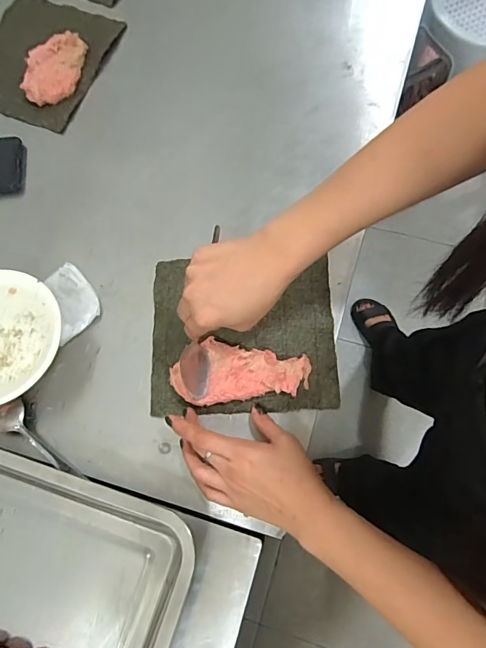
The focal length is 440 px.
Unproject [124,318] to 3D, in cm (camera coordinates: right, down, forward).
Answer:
(-13.4, -0.4, 49.5)

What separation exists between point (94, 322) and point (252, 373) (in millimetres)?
191

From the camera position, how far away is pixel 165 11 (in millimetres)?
644

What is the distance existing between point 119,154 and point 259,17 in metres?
0.281

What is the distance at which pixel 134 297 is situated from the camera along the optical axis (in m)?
0.505

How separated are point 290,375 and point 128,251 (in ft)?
0.798

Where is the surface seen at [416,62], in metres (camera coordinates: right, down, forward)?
(0.536, -0.801, 1.431)

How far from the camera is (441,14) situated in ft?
3.557

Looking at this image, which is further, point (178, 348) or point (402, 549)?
point (178, 348)

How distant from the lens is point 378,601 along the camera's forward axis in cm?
30.9

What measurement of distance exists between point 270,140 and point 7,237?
0.338 meters

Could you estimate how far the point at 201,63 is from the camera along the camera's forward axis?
619mm

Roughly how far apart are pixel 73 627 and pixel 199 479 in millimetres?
184

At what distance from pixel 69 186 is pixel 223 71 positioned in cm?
25.5

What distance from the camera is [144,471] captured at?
0.429 meters

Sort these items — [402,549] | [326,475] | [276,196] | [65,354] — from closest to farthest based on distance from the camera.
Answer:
[402,549]
[65,354]
[276,196]
[326,475]

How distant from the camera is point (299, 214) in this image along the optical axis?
1.147 ft

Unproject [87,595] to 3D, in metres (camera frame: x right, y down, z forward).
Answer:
(-0.149, 0.259, 0.401)

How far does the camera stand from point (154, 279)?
50.4 cm

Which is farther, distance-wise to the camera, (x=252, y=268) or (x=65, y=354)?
(x=65, y=354)

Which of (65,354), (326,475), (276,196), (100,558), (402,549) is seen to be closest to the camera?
(402,549)

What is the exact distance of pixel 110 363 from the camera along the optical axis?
47.3cm
